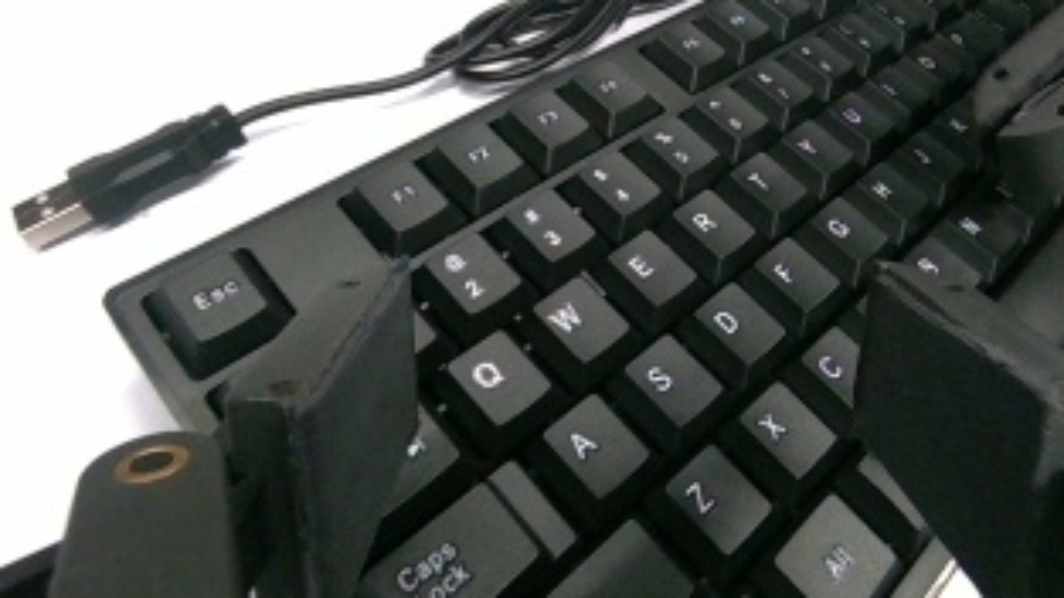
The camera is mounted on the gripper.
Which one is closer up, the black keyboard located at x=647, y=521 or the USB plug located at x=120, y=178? the black keyboard
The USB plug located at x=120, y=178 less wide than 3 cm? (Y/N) Y
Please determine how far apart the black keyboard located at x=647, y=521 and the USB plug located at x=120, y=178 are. about 12 cm
